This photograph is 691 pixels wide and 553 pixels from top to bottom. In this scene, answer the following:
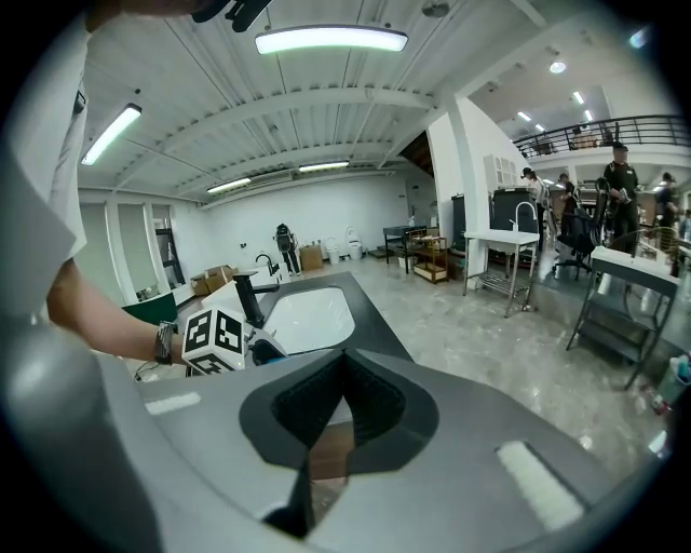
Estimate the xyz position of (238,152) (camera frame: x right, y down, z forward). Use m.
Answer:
(-2.200, -2.434, 2.567)

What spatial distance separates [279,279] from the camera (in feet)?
7.587

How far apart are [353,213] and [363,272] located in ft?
7.658

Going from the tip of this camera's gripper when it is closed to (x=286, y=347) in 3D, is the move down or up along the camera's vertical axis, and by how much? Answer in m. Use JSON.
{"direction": "down", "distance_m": 0.166}

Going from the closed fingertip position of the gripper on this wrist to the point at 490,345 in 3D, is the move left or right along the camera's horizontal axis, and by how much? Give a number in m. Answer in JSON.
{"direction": "right", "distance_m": 1.259}

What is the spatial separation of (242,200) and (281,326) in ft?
17.478

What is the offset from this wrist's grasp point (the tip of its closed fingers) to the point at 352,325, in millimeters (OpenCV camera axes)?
(29, 112, 373)

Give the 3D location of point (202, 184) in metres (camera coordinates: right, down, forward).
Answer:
(-3.531, -2.154, 2.991)

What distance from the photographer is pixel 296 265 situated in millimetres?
4114

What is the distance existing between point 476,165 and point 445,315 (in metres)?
1.916

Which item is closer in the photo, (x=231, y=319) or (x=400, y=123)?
(x=231, y=319)

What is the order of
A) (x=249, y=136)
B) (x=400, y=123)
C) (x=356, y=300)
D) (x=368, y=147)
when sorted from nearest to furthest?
(x=356, y=300)
(x=249, y=136)
(x=400, y=123)
(x=368, y=147)

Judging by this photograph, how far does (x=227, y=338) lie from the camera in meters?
0.186

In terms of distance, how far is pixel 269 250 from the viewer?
4.865 metres

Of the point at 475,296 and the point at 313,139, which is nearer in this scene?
the point at 475,296

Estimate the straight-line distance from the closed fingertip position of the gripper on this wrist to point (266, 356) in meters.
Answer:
0.266

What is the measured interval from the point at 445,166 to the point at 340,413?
3.544 metres

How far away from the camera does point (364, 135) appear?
2949 mm

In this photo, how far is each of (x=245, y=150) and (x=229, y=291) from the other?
2.912 meters

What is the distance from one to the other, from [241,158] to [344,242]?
368.8cm

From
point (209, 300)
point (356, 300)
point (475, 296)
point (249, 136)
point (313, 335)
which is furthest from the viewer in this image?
point (249, 136)

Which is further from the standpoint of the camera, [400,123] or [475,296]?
[400,123]

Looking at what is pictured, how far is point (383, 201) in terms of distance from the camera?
16.614 feet

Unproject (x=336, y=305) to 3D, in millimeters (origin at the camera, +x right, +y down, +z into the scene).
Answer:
(-36, 138, 655)

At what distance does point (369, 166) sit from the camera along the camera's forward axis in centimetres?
459.1

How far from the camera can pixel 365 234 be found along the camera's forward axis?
17.382 ft

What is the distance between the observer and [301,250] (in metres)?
4.501
